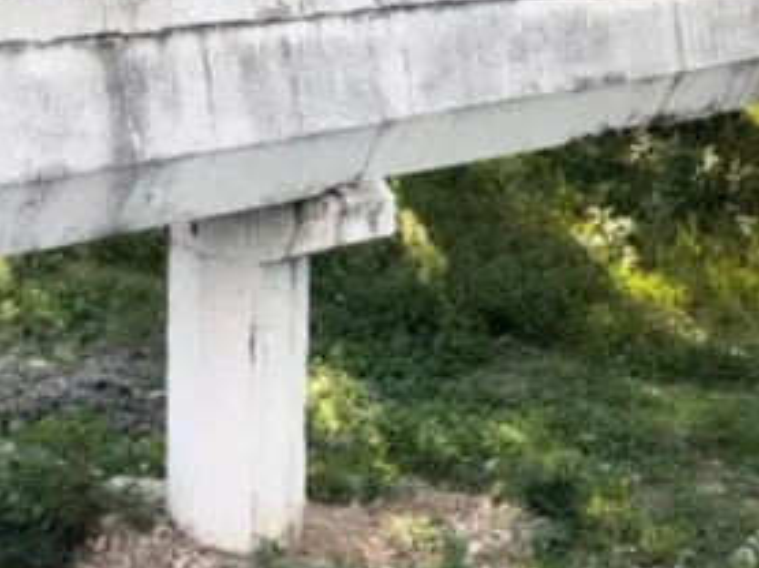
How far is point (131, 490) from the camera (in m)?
9.246
